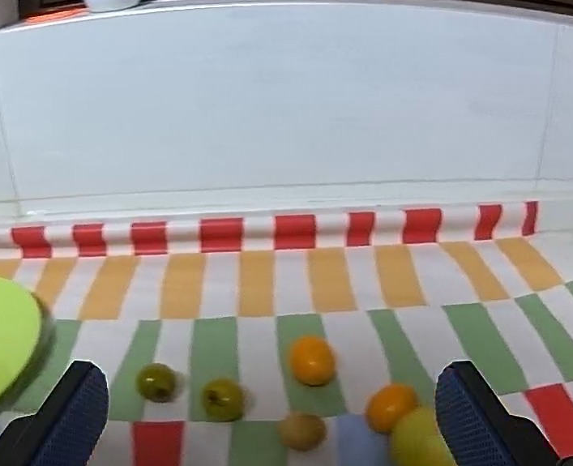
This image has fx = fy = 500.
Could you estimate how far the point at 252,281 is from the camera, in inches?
18.4 in
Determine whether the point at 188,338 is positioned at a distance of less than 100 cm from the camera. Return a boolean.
true
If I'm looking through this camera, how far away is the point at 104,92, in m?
0.451 m
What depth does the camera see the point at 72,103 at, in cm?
45.2 cm
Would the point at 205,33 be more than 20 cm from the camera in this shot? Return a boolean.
true
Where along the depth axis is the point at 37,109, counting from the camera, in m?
0.450 m
